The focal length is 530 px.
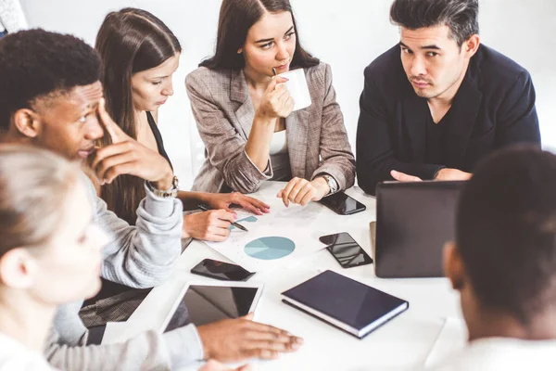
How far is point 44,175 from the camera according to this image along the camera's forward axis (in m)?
0.68

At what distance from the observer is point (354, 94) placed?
303 centimetres

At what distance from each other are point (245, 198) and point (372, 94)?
20.7 inches

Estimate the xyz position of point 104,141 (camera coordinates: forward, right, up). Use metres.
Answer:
(1.25, -0.41, 0.10)

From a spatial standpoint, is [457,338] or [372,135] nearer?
[457,338]

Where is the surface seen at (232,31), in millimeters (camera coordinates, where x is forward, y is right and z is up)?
(1711, -147, 493)

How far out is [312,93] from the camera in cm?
180

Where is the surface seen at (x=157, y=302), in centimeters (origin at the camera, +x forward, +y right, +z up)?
(108, -24, -24)

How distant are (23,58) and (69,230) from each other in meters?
0.44

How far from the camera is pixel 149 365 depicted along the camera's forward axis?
35.2 inches

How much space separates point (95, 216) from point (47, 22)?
2.20 metres

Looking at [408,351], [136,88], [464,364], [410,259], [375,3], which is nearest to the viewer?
[464,364]

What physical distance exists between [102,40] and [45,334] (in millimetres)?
921

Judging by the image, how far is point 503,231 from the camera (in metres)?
0.57

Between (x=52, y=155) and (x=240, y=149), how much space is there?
40.8 inches

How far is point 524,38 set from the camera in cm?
269

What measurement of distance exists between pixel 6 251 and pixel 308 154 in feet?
4.17

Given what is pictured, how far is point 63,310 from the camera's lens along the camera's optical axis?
0.99 meters

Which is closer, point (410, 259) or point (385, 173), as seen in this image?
point (410, 259)

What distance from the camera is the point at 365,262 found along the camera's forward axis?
1160 millimetres

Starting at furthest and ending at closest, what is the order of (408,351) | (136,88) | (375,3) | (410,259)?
(375,3)
(136,88)
(410,259)
(408,351)

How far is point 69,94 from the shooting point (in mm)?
1021

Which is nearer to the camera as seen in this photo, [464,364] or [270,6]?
[464,364]
